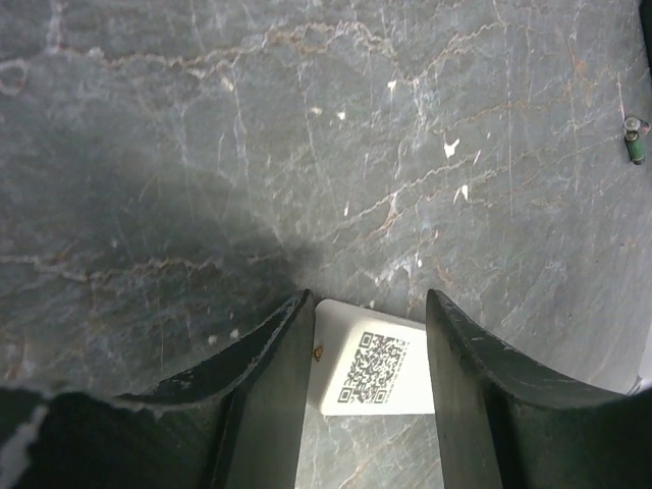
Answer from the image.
Nearer to camera: the point at (309, 359), or the point at (199, 99)?
The point at (199, 99), by the look of it.
Say the depth of the point at (478, 167).
It's 205 mm away.
What is the Euclidean distance between the point at (420, 376) and the point at (199, 99)?
I get 128 mm.
Nearer to camera: the point at (370, 54), or the point at (420, 376)?
The point at (370, 54), I think.
Which is further into the scene, the point at (619, 185) or the point at (352, 317)?
I'd go with the point at (619, 185).
